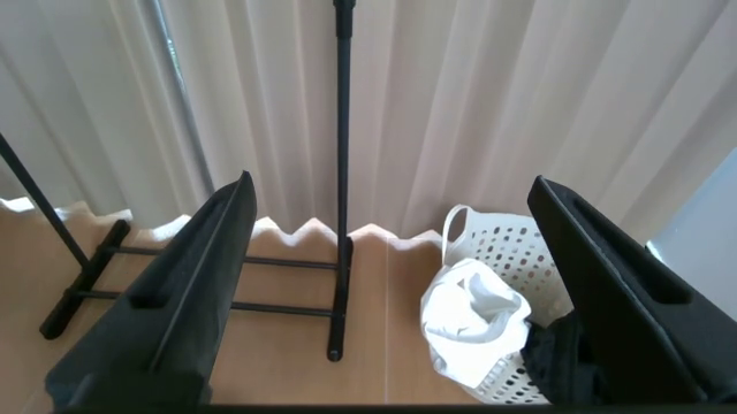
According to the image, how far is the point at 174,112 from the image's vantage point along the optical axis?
36.73 inches

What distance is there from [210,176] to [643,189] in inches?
49.18

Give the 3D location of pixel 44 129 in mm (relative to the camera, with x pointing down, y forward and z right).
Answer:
(-221, 1025, -892)

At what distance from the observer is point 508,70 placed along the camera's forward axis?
0.846 m

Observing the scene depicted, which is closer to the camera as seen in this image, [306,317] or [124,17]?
[124,17]

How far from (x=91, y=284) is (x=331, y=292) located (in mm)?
704

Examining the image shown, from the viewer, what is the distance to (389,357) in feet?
3.290

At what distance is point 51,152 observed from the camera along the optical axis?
1085 mm

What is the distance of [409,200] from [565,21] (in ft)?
1.962

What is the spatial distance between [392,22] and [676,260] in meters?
1.060

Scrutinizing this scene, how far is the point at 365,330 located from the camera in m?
1.054

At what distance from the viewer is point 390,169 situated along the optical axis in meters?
1.123

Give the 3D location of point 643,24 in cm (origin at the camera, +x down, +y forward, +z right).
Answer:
(-38.4, 77.2, 57.4)

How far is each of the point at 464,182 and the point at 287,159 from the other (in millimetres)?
518

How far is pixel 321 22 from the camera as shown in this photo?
2.674ft

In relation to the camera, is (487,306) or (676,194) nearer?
(487,306)

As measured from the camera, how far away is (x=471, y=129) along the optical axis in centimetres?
99.0

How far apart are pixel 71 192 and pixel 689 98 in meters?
1.765

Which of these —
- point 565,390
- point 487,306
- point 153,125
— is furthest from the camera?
point 153,125

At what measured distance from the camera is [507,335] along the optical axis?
0.678m

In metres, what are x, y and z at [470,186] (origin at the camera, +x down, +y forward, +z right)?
(-0.065, 1.102, 0.304)

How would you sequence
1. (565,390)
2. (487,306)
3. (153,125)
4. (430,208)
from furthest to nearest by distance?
(430,208)
(153,125)
(487,306)
(565,390)

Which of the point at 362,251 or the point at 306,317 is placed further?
the point at 362,251
